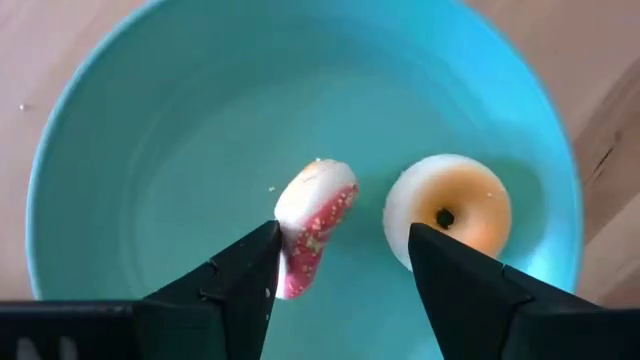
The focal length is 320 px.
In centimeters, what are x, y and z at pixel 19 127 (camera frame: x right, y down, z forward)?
(-13.7, -2.5, 14.5)

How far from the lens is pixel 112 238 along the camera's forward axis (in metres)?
0.13

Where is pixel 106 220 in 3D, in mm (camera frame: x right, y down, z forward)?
(-89, 15, 132)

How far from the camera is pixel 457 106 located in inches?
5.45

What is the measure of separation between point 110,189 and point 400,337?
0.14m

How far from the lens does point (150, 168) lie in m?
0.14

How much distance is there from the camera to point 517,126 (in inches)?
5.08

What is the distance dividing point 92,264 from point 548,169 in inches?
7.35

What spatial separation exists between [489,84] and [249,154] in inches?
4.10

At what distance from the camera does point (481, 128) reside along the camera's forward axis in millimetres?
137

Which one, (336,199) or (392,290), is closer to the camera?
(336,199)

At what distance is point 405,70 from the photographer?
14.0 centimetres

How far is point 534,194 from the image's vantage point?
13.1 centimetres

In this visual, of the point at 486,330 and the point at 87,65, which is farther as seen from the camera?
the point at 87,65

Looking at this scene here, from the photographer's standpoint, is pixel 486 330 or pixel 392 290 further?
pixel 392 290

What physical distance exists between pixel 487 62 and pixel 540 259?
0.269 feet

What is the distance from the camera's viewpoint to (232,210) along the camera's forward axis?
146 mm
